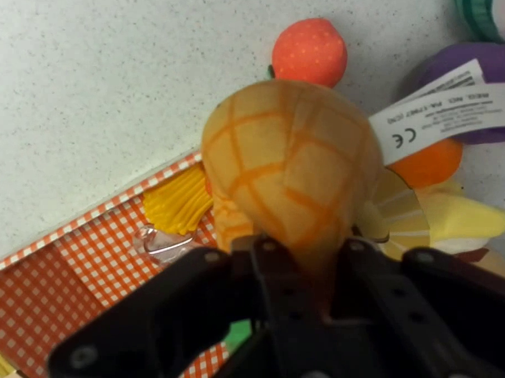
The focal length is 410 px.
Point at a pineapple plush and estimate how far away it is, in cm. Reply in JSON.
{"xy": [291, 156], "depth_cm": 13.5}
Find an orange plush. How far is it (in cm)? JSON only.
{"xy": [434, 165], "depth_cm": 30.6}
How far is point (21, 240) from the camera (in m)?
0.38
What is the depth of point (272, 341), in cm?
8.1
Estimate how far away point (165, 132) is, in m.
0.34
